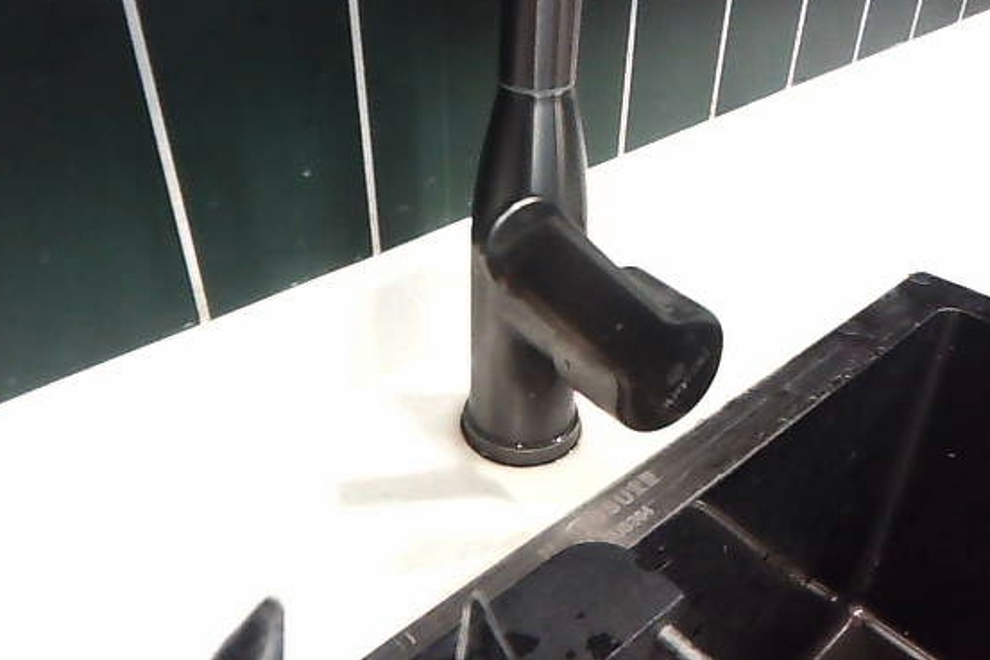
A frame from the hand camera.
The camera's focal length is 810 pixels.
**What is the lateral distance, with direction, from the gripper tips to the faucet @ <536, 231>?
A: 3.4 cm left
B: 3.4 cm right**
B

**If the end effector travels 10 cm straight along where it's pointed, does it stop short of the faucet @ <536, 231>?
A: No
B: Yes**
B

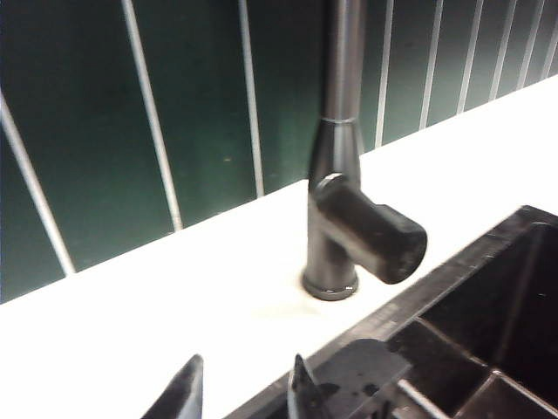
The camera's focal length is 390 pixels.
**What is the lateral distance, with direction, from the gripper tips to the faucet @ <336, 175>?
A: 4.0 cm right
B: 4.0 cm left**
A

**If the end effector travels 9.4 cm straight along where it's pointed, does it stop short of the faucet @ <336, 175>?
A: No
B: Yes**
B

